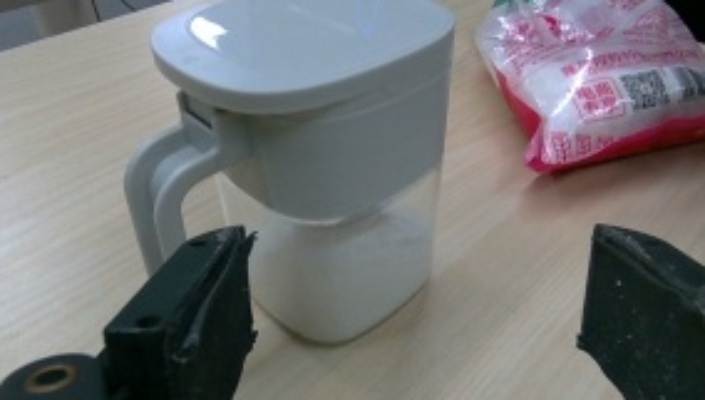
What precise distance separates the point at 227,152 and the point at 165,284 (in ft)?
0.266

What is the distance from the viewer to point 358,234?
17.4 centimetres

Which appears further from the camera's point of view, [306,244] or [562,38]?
[562,38]

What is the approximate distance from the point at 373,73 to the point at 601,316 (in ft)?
0.283

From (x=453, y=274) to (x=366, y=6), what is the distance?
0.121 meters

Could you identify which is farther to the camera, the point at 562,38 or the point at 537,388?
the point at 562,38

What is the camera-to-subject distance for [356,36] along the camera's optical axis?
0.162 m

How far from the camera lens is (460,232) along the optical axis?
26.1cm

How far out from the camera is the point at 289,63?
0.489 ft

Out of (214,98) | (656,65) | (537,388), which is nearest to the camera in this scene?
(214,98)

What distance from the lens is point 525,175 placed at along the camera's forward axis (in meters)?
0.296

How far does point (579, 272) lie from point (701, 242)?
6.7cm

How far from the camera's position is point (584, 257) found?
245 millimetres

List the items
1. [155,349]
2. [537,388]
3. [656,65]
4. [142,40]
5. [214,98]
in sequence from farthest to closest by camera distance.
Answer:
1. [142,40]
2. [656,65]
3. [537,388]
4. [214,98]
5. [155,349]

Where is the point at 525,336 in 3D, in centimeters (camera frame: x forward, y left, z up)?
(21.2, -6.9, -5.5)

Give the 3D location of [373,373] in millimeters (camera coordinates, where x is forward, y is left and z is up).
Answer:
(201, -8, -66)

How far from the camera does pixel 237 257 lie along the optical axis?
3.65 inches

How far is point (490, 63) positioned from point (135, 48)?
11.15 inches

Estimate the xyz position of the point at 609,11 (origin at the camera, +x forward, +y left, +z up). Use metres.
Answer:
(0.354, -0.171, 0.125)

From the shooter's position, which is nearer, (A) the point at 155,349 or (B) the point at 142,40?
(A) the point at 155,349

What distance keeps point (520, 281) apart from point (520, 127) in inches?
5.20

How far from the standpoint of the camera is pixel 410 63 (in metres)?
0.154

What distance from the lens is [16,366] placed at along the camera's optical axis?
208 mm
